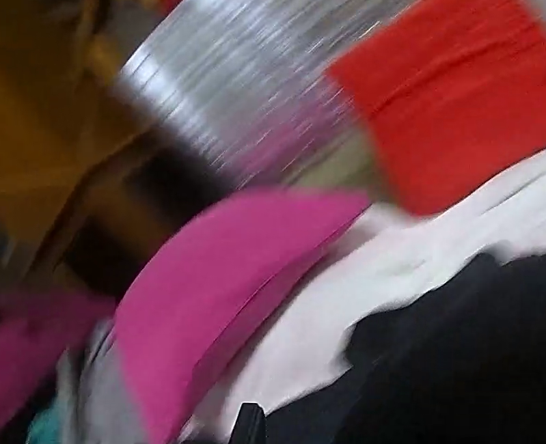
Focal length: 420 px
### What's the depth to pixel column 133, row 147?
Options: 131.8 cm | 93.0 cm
93.0 cm

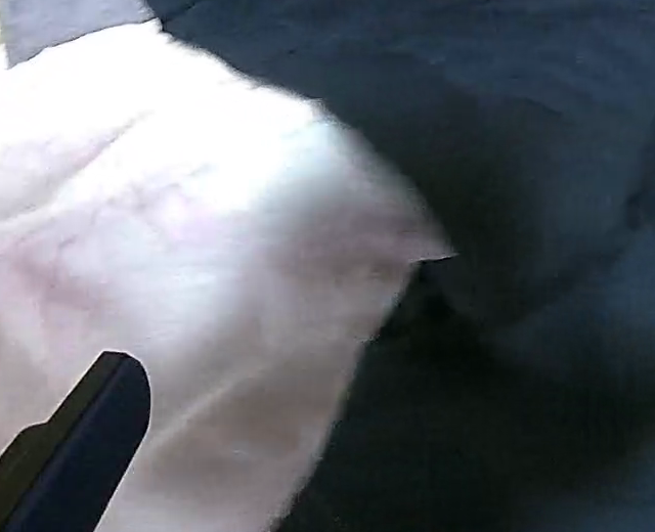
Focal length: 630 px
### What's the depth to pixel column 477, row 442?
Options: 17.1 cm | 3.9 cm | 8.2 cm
17.1 cm

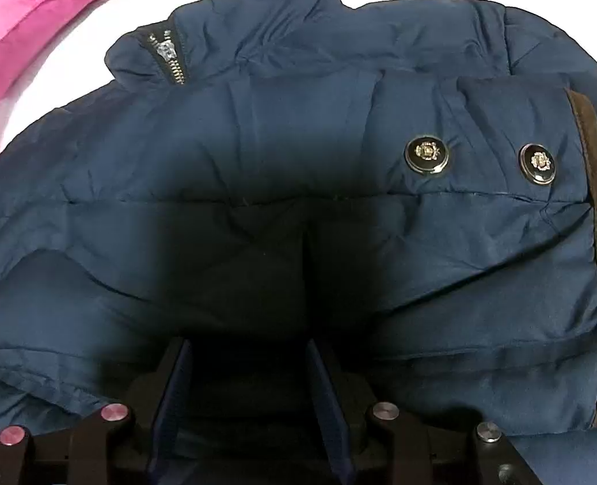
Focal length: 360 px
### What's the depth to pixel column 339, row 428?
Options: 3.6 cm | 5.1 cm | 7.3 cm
7.3 cm

